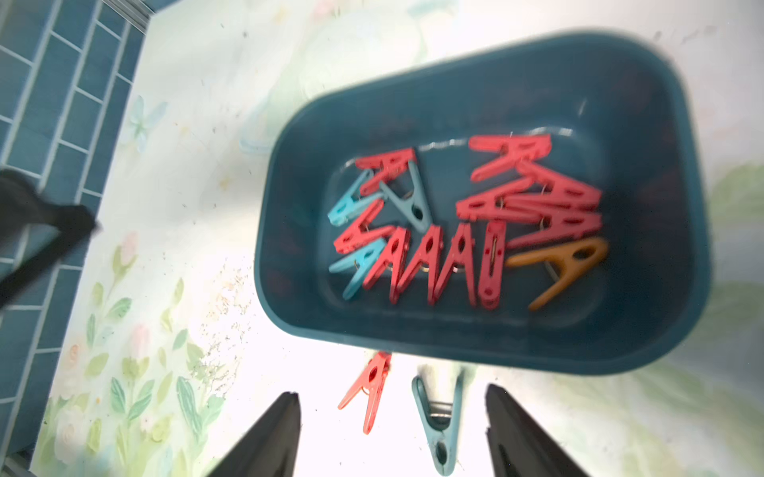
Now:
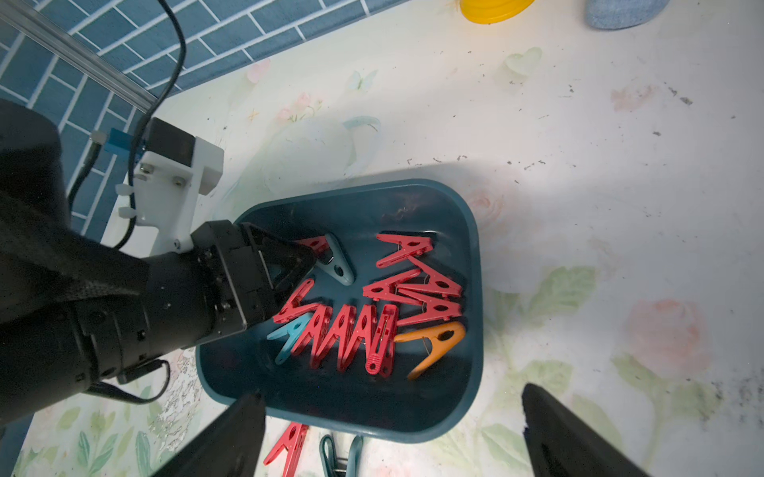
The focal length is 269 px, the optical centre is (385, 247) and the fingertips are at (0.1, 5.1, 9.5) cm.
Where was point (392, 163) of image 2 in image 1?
[489, 41]
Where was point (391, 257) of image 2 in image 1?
[493, 165]
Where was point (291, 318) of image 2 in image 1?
[358, 245]
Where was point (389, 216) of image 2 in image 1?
[490, 109]
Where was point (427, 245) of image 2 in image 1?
[544, 146]
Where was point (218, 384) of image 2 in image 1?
[280, 309]
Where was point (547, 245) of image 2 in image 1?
[723, 137]
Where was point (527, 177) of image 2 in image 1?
[686, 52]
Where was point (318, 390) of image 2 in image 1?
[404, 324]
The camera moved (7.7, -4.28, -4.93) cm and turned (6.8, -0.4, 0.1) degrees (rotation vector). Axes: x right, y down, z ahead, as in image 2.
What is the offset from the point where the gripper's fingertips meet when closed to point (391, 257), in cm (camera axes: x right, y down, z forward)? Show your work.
Same point in image 1: (493, 165)
Lens distortion: small
Corrected for the turn = (493, 165) rotated by (-6.8, 0.4, -0.1) degrees = (492, 198)
Parallax in x = 492 - 391 = 101 px
Pixels from centre = 492 - 385 = 107 px
Depth = (focal length * move right - pixels from centre * move ahead) / parallax = (269 * 7.7 - 107 * (-4.93)) / 101 = (2071.3 - (-527.51)) / 101 = 2598.81 / 101 = 25.7 cm
Right of the camera = (x - centre x) * depth / focal length = (391 - 385) * 25.7 / 269 = 0.6 cm
Down from the camera = (y - centre y) * depth / focal length = (257 - 247) * 25.7 / 269 = 1.0 cm
From the fingertips = (right, down, depth) - fingertips = (0.6, 1.0, 25.7) - (0.1, 5.1, 9.5) = (0.5, -4.1, 16.2) cm
Would closing now pinch that exact spot? no
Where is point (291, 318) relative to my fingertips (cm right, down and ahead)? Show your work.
Same point in image 1: (358, 245)
Lens distortion: small
Corrected for the turn = (358, 245) rotated by (-6.8, 0.4, -0.1) degrees = (360, 277)
Parallax in x = 360 - 291 = 69 px
Pixels from centre = 360 - 385 = -25 px
Depth = (focal length * move right - pixels from centre * move ahead) / parallax = (269 * 7.7 - (-25) * (-4.93)) / 69 = (2071.3 - 123.25) / 69 = 1948.05 / 69 = 28.2 cm
Right of the camera ≈ -9.9 cm
Down from the camera ≈ 7.0 cm
From the fingertips = (right, down, depth) - fingertips = (-9.9, 7.0, 28.2) - (0.1, 5.1, 9.5) = (-10.0, 1.9, 18.7) cm
Would closing now pinch that exact spot? no
